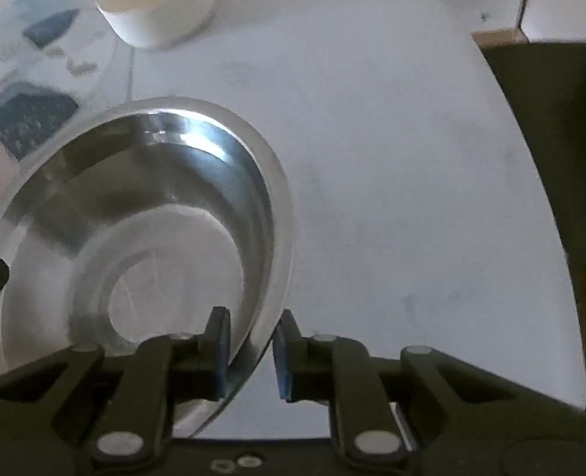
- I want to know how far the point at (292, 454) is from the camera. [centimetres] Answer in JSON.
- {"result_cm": 5.7}
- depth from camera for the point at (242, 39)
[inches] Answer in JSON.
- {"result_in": 13.8}
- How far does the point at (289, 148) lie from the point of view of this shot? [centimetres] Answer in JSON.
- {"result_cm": 29.7}
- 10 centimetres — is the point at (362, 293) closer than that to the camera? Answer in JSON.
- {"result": false}
